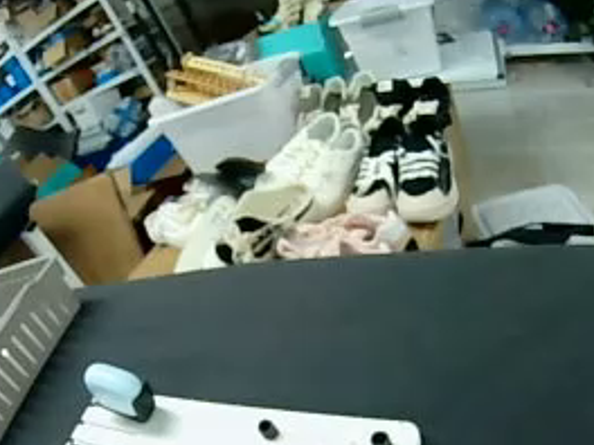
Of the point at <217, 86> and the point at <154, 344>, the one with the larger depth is the point at <217, 86>.
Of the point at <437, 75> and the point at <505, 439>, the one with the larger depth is the point at <437, 75>.
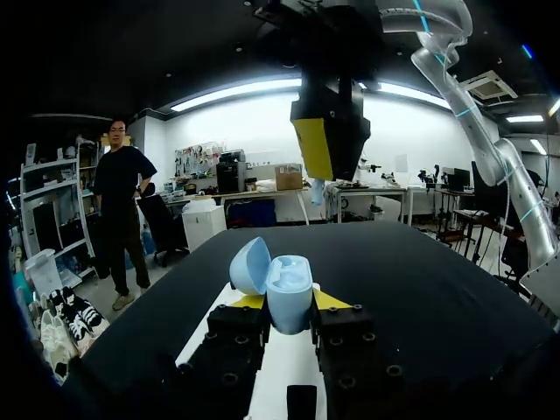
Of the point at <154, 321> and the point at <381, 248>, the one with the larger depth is the point at <381, 248>.
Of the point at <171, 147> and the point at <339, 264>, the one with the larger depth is the point at <171, 147>.
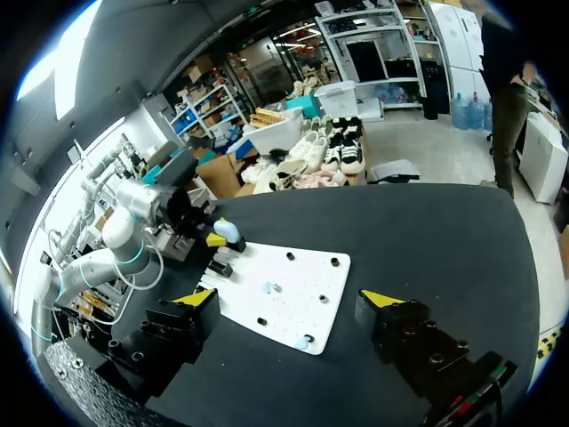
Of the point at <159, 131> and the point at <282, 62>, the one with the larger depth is the point at <159, 131>.
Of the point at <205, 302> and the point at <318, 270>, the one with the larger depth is the point at <318, 270>.
